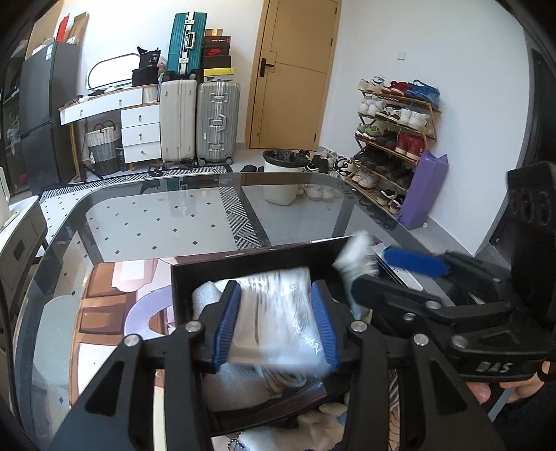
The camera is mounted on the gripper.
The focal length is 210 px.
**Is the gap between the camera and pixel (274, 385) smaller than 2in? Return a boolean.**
False

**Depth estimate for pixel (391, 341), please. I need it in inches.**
About 2.7in.

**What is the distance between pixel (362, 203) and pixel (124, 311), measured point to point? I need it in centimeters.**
Around 50.0cm.

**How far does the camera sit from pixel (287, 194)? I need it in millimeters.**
About 487mm from the camera.

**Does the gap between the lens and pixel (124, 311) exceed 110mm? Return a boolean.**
True

